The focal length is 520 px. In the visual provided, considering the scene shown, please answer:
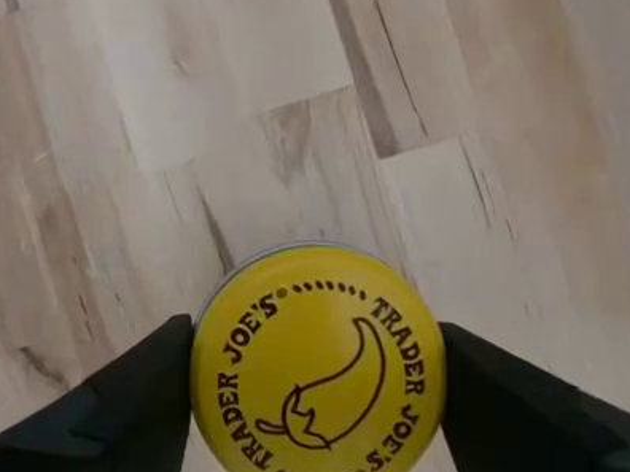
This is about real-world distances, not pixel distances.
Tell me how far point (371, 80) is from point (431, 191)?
0.164ft

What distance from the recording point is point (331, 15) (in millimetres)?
208

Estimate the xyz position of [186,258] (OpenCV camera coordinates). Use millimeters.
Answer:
(-50, 9, 198)

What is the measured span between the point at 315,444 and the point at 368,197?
12.8cm

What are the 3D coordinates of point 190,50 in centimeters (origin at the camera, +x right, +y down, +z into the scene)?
(-4.9, -7.3, 20.1)

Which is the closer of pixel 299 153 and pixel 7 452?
pixel 7 452

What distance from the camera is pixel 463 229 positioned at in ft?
0.690

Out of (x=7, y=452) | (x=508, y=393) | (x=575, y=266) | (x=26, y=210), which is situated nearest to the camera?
(x=7, y=452)

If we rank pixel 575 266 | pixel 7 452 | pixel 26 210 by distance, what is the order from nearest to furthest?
1. pixel 7 452
2. pixel 26 210
3. pixel 575 266

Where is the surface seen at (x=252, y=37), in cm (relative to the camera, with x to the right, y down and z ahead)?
(-2.5, -7.8, 20.4)

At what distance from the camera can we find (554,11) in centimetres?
21.7

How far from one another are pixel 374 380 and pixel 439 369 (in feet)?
0.042

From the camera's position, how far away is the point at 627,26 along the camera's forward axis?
22.0 cm

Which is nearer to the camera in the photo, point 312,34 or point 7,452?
point 7,452

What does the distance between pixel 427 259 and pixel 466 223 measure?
2.2 centimetres

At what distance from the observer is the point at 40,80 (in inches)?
7.65

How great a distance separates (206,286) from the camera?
0.651 ft

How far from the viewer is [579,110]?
217 mm

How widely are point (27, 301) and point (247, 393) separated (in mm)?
142

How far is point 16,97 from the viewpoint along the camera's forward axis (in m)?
0.193

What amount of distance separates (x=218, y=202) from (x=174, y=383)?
0.414 feet

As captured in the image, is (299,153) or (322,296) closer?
(322,296)

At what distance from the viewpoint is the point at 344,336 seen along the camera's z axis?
94 millimetres
